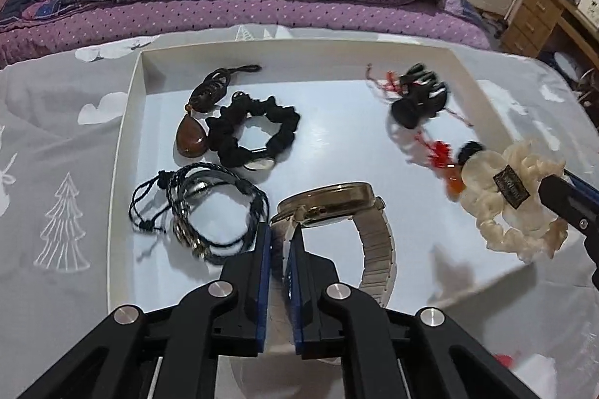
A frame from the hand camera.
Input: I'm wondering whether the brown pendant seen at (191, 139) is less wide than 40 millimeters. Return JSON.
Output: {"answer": true}
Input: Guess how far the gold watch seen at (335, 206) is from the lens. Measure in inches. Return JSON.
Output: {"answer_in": 4.8}
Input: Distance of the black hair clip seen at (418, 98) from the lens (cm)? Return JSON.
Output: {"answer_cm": 23.6}
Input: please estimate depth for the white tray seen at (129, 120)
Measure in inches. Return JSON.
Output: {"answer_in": 8.1}
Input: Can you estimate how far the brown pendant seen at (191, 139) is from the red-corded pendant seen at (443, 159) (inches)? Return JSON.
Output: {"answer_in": 8.0}
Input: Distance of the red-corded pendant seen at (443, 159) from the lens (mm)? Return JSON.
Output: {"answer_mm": 230}
